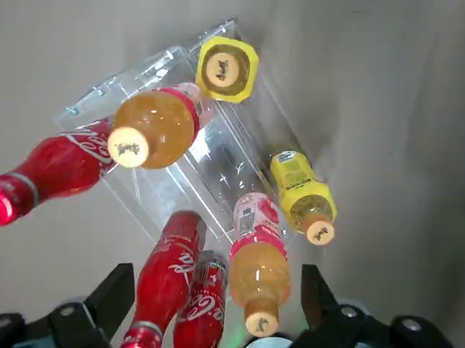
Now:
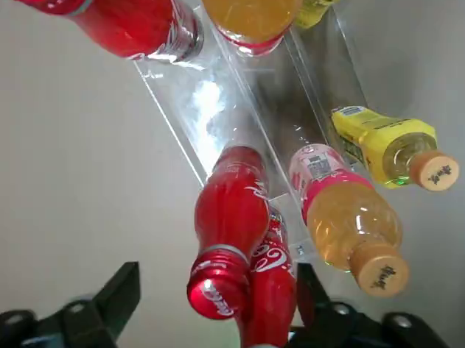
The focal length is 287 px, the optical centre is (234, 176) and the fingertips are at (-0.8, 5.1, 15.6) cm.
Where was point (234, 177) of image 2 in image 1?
[163, 256]
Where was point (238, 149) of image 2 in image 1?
[178, 219]
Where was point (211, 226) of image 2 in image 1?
[141, 303]
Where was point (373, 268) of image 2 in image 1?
[254, 319]
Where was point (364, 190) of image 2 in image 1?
[267, 250]
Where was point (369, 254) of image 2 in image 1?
[252, 309]
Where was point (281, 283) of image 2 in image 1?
[205, 327]
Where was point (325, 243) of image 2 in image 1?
[237, 293]
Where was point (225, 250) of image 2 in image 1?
[144, 327]
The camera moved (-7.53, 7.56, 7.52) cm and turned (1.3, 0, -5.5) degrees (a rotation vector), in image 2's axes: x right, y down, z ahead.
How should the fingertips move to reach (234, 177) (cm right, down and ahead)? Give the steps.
Same point in image 1: (163, 256)
Lens distortion: small
Corrected for the turn = (163, 256) rotated by (-1.3, 0, 5.5) degrees = (155, 256)
Disparity in x = 155 - 234 = -79 px
Pixels from centre = 155 - 234 = -79 px
Depth = (focal length * move right - pixels from centre * move ahead) / disparity = (287 * (-7.53) - (-79) * 7.52) / (-79) = (-2161.11 - (-594.08)) / (-79) = -1567.03 / (-79) = 19.8 cm
Right of the camera = (x - centre x) * depth / focal length = (234 - 234) * 19.8 / 287 = 0.0 cm
Down from the camera = (y - centre y) * depth / focal length = (177 - 176) * 19.8 / 287 = 0.1 cm
From the fingertips = (right, down, depth) - fingertips = (0.0, 0.1, 19.8) - (-0.8, 5.1, 15.6) = (0.8, -5.0, 4.2) cm
Would the fingertips close on that exact spot? no
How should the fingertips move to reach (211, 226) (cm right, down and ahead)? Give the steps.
Same point in image 1: (141, 303)
Lens distortion: small
Corrected for the turn = (141, 303) rotated by (-1.3, 0, 5.5) degrees = (128, 301)
Disparity in x = 128 - 211 = -83 px
Pixels from centre = 128 - 234 = -106 px
Depth = (focal length * move right - pixels from centre * move ahead) / disparity = (287 * (-7.53) - (-106) * 7.52) / (-83) = (-2161.11 - (-797.12)) / (-83) = -1363.99 / (-83) = 16.4 cm
Right of the camera = (x - centre x) * depth / focal length = (211 - 234) * 16.4 / 287 = -1.3 cm
Down from the camera = (y - centre y) * depth / focal length = (226 - 176) * 16.4 / 287 = 2.9 cm
From the fingertips = (right, down, depth) - fingertips = (-1.3, 2.9, 16.4) - (-0.8, 5.1, 15.6) = (-0.5, -2.2, 0.8) cm
Would the fingertips close on that exact spot? no
